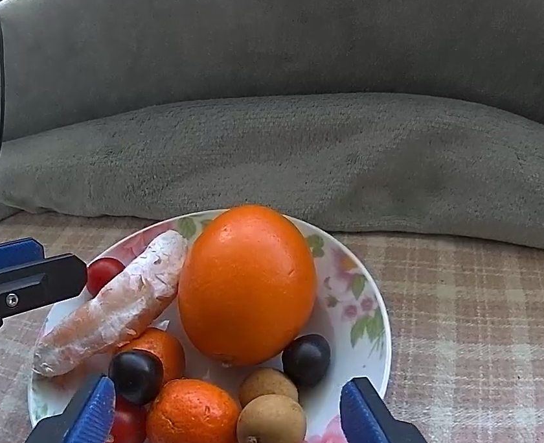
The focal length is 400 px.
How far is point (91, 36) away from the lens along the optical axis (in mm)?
256

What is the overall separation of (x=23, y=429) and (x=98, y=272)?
106 millimetres

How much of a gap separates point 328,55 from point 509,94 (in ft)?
0.405

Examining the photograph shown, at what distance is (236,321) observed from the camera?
0.159 meters

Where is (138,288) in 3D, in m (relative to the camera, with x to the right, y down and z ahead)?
(-0.061, 0.030, 0.174)

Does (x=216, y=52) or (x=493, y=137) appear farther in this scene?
(x=216, y=52)

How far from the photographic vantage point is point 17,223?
0.330 metres

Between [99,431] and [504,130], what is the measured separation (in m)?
0.261

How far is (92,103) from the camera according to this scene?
296 mm

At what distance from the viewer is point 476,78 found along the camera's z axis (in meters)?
0.225

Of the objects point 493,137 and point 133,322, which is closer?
point 133,322

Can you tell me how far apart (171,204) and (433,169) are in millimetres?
178

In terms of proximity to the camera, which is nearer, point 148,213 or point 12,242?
point 12,242

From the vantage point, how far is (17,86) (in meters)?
0.290

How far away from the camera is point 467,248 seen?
241 mm

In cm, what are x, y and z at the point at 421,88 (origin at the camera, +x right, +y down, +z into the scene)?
(9.9, -8.9, 24.1)

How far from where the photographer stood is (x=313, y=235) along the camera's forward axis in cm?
21.8

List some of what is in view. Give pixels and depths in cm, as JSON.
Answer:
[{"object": "floral plate", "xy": [371, 336], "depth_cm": 16.8}, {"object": "grey blanket-covered sofa", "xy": [287, 96], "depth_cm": 25.9}, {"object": "peeled pomelo segment", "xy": [118, 311], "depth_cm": 16.7}]
